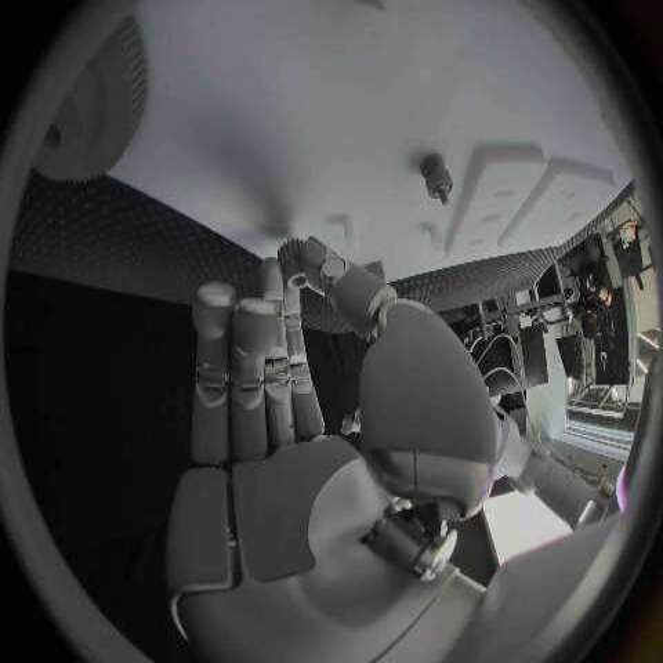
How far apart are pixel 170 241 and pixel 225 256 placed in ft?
0.154

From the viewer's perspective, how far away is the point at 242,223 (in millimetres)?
104

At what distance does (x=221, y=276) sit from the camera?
16.7cm

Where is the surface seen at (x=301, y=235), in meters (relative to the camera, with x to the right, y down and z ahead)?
(-0.017, -0.055, 0.128)

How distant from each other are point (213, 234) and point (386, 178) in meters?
0.114

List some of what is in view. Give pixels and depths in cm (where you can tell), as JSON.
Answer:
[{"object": "peg", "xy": [437, 174], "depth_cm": 7.0}, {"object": "board", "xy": [276, 97]}]

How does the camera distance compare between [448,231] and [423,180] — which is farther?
[448,231]

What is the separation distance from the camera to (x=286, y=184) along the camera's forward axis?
3.35 inches

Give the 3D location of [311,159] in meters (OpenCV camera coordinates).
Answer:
(-0.007, -0.064, 0.074)

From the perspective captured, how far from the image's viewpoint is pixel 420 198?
100mm

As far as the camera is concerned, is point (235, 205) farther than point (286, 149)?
Yes

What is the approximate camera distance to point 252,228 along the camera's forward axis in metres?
0.111

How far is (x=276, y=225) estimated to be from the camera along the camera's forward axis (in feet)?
0.375

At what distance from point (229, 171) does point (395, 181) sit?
87 mm

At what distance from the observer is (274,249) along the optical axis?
0.450 feet

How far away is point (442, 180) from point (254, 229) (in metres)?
0.113

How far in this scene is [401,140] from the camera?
65 millimetres
